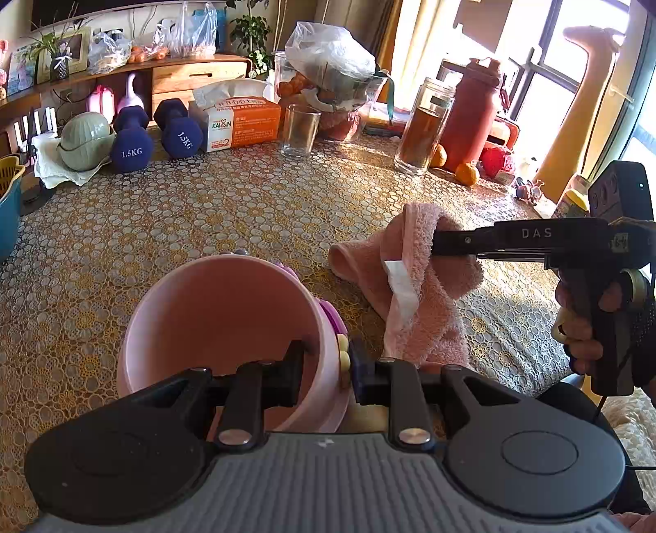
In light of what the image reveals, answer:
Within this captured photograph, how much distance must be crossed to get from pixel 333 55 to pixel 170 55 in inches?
54.97

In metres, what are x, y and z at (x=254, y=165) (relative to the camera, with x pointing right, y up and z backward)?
(-0.100, 0.154, -0.415)

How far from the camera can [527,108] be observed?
2121mm

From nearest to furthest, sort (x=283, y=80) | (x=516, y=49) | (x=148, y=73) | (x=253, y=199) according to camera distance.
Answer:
(x=253, y=199) → (x=283, y=80) → (x=148, y=73) → (x=516, y=49)

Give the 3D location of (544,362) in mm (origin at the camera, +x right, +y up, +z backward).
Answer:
(243, -99, -265)

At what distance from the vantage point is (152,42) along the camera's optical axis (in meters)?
1.026

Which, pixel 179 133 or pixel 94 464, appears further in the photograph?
pixel 179 133

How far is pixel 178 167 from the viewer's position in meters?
0.376

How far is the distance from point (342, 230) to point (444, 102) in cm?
29.2

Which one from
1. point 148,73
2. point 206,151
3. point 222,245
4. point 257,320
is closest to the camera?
point 257,320

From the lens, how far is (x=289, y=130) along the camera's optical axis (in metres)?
0.431

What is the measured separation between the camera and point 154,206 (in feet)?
1.014

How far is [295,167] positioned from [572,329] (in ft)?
1.310

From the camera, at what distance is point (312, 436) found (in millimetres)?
59

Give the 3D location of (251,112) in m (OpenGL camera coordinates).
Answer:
(-0.111, 0.244, -0.413)

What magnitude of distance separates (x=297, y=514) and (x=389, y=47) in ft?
5.654

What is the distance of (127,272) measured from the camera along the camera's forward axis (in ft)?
0.781

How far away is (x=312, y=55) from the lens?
0.398 m

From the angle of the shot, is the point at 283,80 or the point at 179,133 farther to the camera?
the point at 283,80

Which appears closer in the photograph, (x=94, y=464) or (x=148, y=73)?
(x=94, y=464)

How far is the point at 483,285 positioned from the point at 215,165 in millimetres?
387

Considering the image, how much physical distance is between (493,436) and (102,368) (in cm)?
23.5

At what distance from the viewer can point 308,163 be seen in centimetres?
45.0
